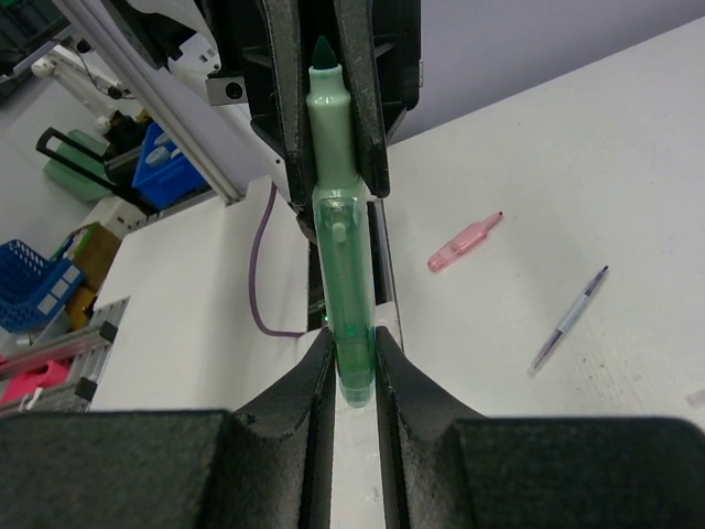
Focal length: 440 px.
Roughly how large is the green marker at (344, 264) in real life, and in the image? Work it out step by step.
Physical size: about 10.4 cm
Endpoints: (325, 38), (357, 406)
Size in pixels = sqrt((357 - 325)^2 + (406 - 38)^2) = 369 px
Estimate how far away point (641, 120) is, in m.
0.56
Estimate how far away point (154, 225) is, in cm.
94.4
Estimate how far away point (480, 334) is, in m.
0.47
